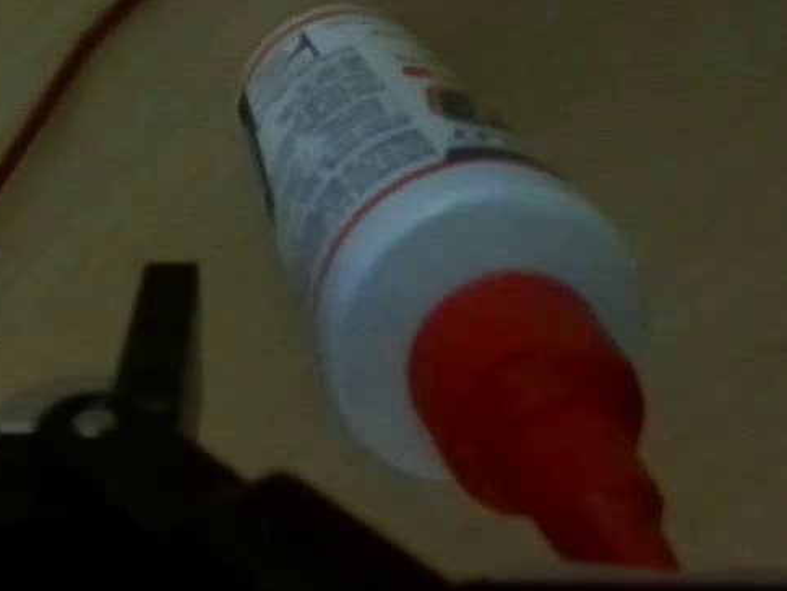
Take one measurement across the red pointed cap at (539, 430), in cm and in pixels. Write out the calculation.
True size: about 2.4 cm
Endpoints: (440, 451), (643, 409)
Size in pixels = sqrt((643 - 440)^2 + (451 - 409)^2) = 207 px
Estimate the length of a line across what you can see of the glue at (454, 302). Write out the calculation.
True size: about 4.2 cm
Endpoints: (319, 351), (624, 241)
Size in pixels = sqrt((624 - 319)^2 + (351 - 241)^2) = 324 px
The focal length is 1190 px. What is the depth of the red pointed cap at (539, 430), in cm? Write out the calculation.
Depth = focal length * true size / size in pixels = 1190 * 2.4 / 207 = 13.8 cm
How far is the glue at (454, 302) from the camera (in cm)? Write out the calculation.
Depth = focal length * true size / size in pixels = 1190 * 4.2 / 324 = 15.4 cm
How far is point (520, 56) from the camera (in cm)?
23.9
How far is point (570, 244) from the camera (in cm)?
15.0
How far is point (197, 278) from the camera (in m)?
0.149
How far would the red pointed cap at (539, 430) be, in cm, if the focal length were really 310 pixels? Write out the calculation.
Depth = focal length * true size / size in pixels = 310 * 2.4 / 207 = 3.6 cm
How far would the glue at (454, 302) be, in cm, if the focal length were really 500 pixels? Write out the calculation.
Depth = focal length * true size / size in pixels = 500 * 4.2 / 324 = 6.5 cm
